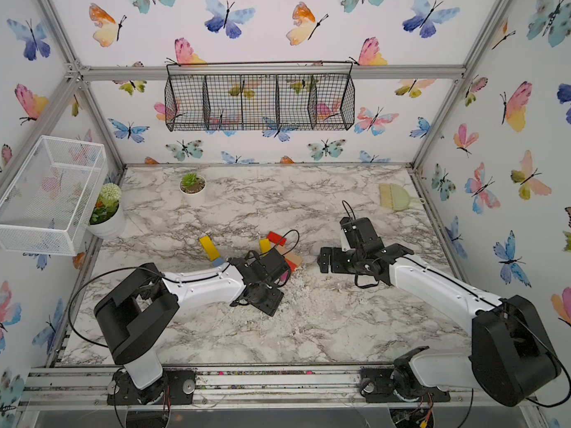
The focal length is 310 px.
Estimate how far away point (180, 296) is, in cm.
48.5
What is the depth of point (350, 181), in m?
1.186
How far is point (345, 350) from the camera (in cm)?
81.3
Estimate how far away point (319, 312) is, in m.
0.873
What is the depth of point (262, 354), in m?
0.807
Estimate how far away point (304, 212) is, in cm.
109.1
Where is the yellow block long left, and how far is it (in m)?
(213, 254), 0.983 m
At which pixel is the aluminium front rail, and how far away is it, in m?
(335, 384), 0.763 m
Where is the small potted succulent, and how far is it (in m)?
(192, 185), 1.058 m
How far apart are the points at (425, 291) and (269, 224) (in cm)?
57.6
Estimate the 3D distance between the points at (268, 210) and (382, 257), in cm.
52.2
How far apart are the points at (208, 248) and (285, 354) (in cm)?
38.1
